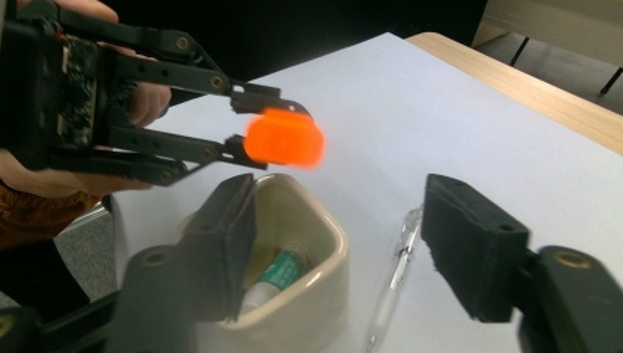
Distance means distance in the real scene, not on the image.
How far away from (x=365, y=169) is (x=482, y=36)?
1.786 m

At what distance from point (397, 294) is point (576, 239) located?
167 millimetres

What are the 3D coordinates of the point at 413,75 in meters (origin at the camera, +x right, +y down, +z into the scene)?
(0.154, -0.151, 0.473)

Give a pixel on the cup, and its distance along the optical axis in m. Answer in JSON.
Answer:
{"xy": [309, 309], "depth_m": 0.169}

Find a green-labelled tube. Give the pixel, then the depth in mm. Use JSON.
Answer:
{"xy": [281, 268], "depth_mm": 216}

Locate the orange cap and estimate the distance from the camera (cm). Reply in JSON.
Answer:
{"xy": [284, 140], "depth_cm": 14.7}

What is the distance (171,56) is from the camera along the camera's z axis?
14.8 cm

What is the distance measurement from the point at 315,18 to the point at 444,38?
1.195 ft

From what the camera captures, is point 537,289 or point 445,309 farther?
point 445,309

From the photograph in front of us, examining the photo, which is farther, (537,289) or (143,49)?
(143,49)

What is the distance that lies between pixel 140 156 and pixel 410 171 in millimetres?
270

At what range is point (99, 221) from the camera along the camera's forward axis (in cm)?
119.4

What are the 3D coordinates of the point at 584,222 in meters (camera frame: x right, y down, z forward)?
(0.244, 0.041, 0.282)

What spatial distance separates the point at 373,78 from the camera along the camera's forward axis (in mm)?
478

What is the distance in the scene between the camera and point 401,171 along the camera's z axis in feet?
1.138

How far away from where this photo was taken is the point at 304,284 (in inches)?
6.13

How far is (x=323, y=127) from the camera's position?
1.350ft

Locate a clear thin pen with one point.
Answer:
[397,268]

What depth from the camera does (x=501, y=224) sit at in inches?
2.82

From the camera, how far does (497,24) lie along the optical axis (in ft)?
4.687

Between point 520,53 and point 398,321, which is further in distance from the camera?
point 520,53
